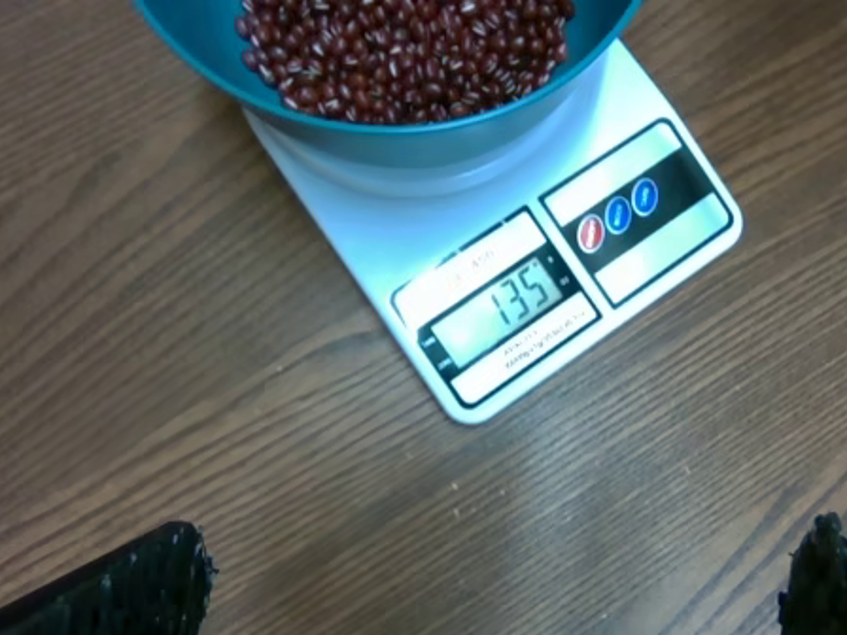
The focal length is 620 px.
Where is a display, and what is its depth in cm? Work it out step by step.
Location: (483, 322)
Endpoints: (445, 348), (549, 275)
Span in pixels = √((549 − 445)² + (348 − 275)²) = 127 px
Real span ≈ 5.1 cm
Distance = focal length × real span / span in pixels = 620 × 5.1 / 127 = 24.9 cm
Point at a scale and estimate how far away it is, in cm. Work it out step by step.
Location: (513, 248)
Endpoints: (355, 276), (646, 76)
Span in pixels = √((646 − 355)² + (276 − 76)²) = 353 px
Real span ≈ 15.0 cm
Distance = focal length × real span / span in pixels = 620 × 15.0 / 353 = 26.3 cm
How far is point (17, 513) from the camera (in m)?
0.24
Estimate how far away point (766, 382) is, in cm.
26.9
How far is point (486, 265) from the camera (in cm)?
24.7
